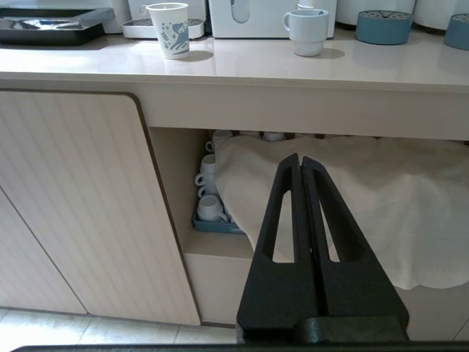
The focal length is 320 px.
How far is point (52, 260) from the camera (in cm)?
94.2
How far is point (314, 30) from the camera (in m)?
0.60
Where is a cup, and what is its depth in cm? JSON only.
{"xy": [306, 22], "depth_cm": 59.3}
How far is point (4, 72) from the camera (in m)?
0.58
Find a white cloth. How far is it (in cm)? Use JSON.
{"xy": [410, 182], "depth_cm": 78.3}
